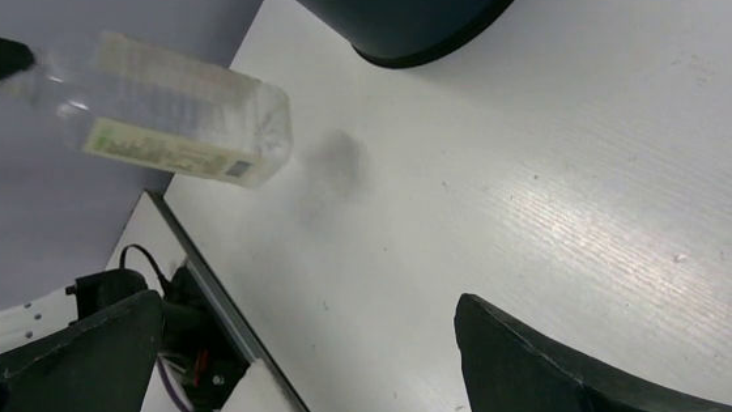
does the bottle fall within 0.2 metres of gripper tips
Answer yes or no.
Answer:
no
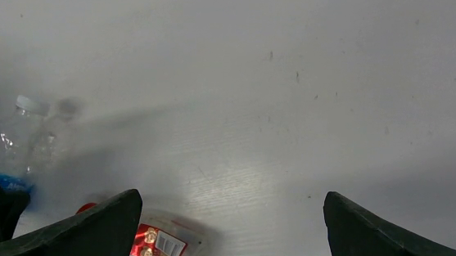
does the bottle at (x=9, y=140) fall within 0.16 metres of gripper tips
Answer yes or no.
Answer:
no
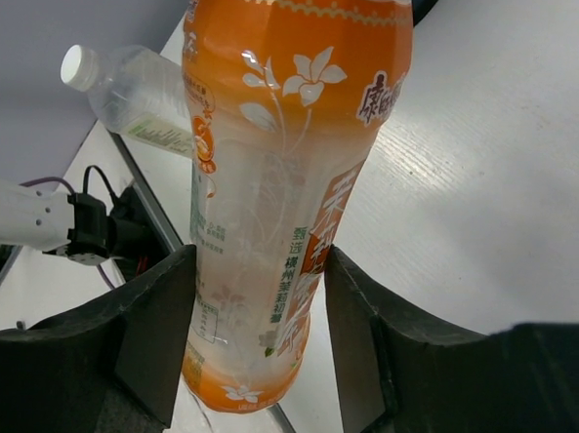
does the bottle at (x=133, y=86) fall within 0.7 metres of gripper tips
Answer yes or no.
Answer:
yes
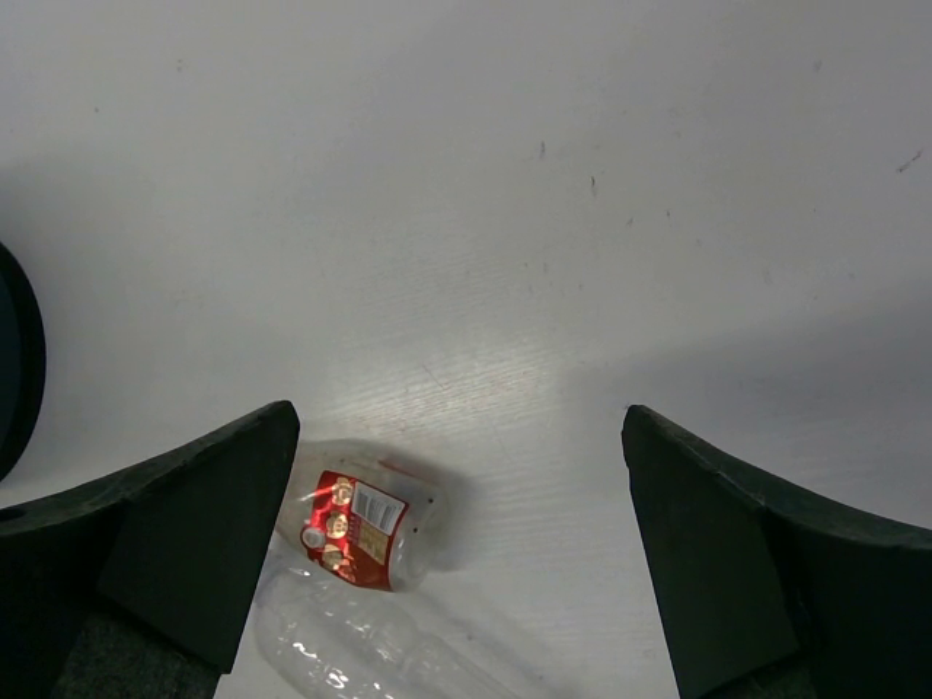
does the bottle at (x=364, y=517) fall within 0.3 metres of gripper tips
Answer yes or no.
Answer:
yes
